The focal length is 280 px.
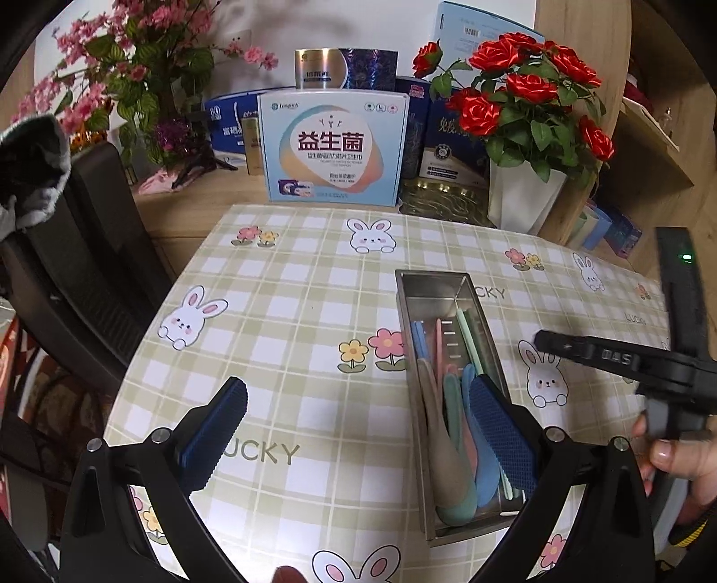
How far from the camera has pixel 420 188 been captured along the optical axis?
0.605m

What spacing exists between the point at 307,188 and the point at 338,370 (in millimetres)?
400

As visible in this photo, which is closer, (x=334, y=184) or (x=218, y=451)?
(x=218, y=451)

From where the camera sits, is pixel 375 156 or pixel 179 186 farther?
pixel 179 186

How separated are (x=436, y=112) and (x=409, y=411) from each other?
0.631 metres

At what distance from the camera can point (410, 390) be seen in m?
0.257

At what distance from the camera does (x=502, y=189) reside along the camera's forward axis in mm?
447

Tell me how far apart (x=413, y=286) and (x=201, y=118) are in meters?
0.715

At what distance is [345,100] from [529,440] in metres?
0.508

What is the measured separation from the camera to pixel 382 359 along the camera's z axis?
287mm

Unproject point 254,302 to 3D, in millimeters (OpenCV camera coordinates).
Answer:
(-128, 6, 328)

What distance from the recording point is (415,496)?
0.633 feet

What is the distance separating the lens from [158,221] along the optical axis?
20.31 inches

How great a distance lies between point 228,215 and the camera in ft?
1.514

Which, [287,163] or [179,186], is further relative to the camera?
[179,186]

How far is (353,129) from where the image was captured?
1.408ft

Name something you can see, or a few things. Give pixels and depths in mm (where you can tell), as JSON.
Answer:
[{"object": "steel utensil tray", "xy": [405, 314], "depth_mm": 278}, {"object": "black chair", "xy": [88, 250]}, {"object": "white vase", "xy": [524, 197], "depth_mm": 418}, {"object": "wooden shelf", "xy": [646, 133]}]

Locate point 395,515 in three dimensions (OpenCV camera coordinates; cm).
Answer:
(3.3, 18.6, 18.1)
